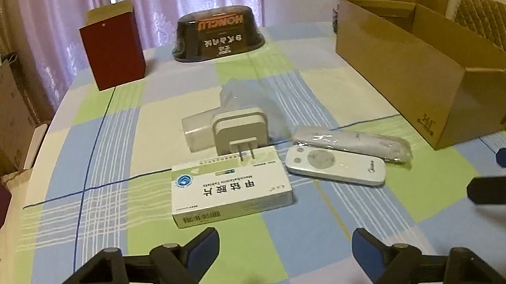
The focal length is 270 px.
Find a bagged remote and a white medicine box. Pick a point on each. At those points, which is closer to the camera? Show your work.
Bagged remote: pixel (352, 143), depth ≈ 32.0 cm
White medicine box: pixel (230, 190), depth ≈ 26.0 cm
Compare the depths: 26.0 < 32.0
Closer to the camera: white medicine box
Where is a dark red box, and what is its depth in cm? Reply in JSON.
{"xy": [113, 46], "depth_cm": 39.8}
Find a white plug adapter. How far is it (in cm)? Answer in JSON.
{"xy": [239, 130], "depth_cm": 28.6}
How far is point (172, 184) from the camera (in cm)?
26.3
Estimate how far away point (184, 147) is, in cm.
33.7
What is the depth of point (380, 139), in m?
0.319
